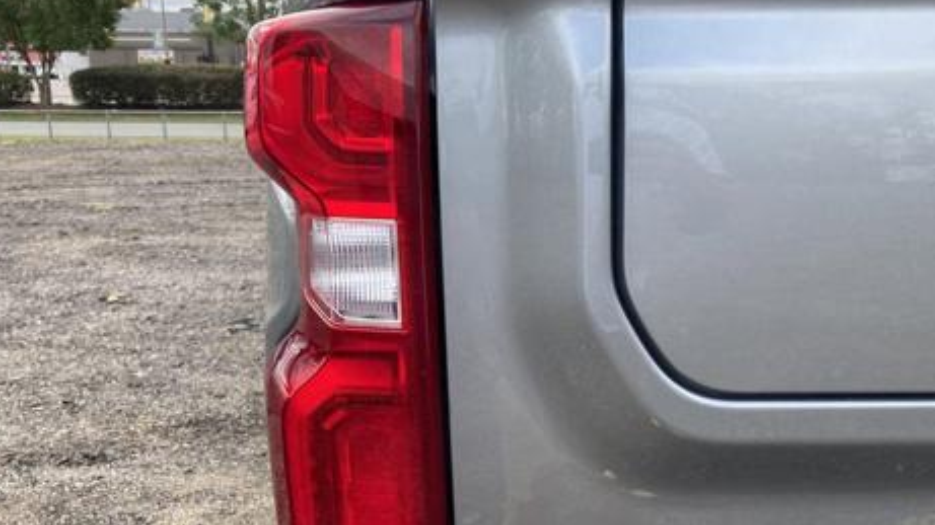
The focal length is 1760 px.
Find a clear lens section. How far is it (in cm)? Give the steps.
Location: (355, 270)
Endpoints: (337, 219), (374, 327)
Span in the image = √((374 − 337)² + (327 − 219)²) = 114 px
True span ≈ 8.1 cm
Distance = focal length × true span / span in the image = 1760 × 8.1 / 114 = 125.1 cm
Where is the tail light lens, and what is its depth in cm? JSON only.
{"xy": [355, 325], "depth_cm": 125.3}
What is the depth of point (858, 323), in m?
1.250
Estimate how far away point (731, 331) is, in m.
1.250
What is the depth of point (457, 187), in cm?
125.0
